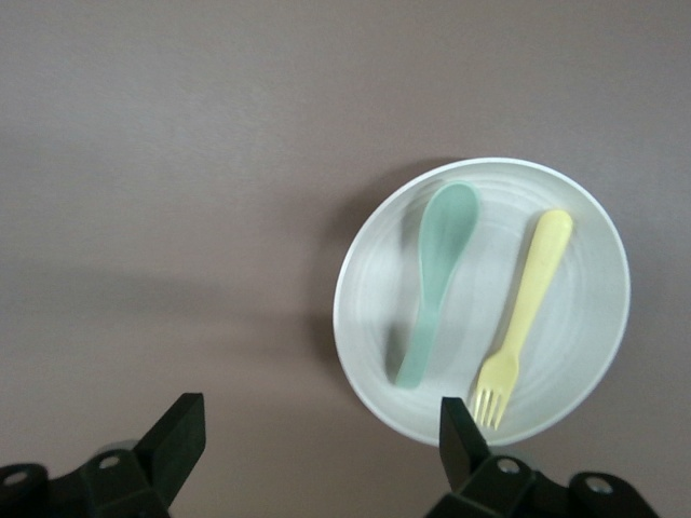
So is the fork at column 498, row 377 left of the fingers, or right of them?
right
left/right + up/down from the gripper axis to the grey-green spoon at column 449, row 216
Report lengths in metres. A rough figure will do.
0.07 m to the right and 0.08 m up
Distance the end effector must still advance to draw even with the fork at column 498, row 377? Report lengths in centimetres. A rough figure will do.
14 cm
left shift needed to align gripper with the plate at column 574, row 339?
no
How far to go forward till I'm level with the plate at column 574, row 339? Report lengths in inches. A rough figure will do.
5 in
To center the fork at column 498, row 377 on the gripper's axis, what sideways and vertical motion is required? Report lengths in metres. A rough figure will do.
0.12 m to the right and 0.03 m down
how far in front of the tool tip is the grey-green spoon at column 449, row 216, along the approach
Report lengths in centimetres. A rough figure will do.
11 cm
